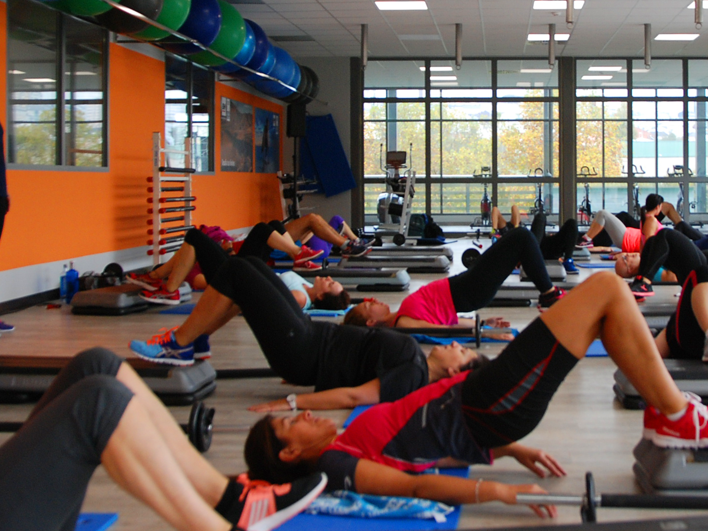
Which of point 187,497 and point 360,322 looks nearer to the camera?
point 187,497

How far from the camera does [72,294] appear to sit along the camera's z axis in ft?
20.6

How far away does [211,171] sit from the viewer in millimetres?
9796

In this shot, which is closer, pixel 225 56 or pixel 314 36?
pixel 225 56

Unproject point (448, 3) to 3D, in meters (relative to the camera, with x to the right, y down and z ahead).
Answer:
(1.09, -3.04, 9.06)

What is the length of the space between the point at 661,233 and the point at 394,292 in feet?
7.82

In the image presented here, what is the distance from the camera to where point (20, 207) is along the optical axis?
5.83m

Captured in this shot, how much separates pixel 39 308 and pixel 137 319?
98cm

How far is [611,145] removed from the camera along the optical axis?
12930 mm

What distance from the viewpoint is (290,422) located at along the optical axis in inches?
81.7

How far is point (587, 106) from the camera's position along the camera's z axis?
12849 millimetres

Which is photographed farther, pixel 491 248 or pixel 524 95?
pixel 524 95

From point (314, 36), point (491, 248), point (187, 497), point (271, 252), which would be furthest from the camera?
point (314, 36)

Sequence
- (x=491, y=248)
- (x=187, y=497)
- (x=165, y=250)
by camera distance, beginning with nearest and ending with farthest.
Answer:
(x=187, y=497) → (x=491, y=248) → (x=165, y=250)

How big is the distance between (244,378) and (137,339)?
51.5 inches

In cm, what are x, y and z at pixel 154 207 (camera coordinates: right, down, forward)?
(-193, -56, 768)

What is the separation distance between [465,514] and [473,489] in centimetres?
16

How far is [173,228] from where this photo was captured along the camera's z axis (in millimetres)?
8023

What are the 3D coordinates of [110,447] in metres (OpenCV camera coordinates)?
(-0.44, 0.33, 1.43)

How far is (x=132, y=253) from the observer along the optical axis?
765cm

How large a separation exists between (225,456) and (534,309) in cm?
354

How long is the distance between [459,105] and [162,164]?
665cm

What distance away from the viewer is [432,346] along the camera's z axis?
418 cm
